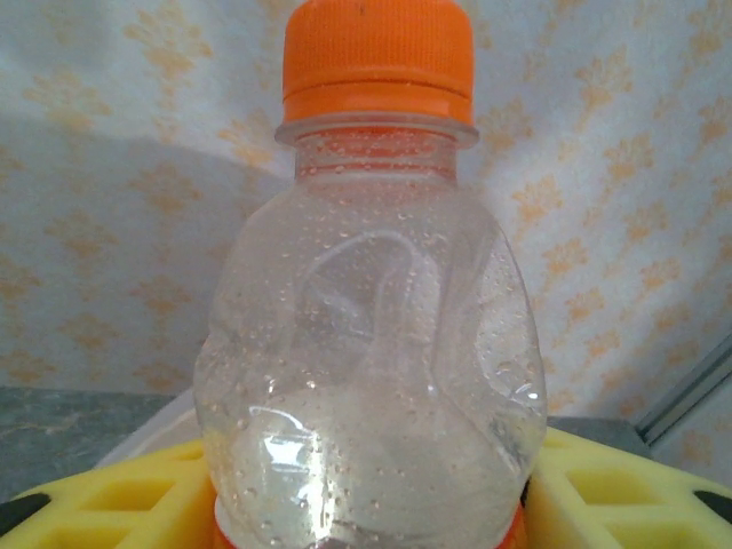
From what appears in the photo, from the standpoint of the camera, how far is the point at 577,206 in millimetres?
472

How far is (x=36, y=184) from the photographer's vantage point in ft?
1.244

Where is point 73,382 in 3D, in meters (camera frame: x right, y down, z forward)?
(-0.336, 0.125, 0.522)

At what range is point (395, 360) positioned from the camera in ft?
0.227

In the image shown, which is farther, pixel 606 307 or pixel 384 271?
pixel 606 307

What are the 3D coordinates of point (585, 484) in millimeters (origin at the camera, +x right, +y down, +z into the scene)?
(35, 33, 70)

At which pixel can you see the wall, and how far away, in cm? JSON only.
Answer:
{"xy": [113, 229], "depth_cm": 41.4}

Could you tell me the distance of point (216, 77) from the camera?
0.348 m

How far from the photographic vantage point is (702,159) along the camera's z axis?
0.457m

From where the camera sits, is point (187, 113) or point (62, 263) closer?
point (187, 113)

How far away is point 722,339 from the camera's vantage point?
65.2 cm

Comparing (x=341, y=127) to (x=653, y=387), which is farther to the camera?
(x=653, y=387)

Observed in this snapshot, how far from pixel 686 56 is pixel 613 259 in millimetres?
220

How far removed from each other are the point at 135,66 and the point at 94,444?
0.392 meters

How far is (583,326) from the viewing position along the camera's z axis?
593 millimetres

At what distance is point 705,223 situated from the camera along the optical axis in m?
0.511

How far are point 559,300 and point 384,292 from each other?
1.772ft

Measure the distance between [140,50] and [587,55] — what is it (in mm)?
359

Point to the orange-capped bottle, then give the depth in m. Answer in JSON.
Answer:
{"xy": [366, 378], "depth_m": 0.068}
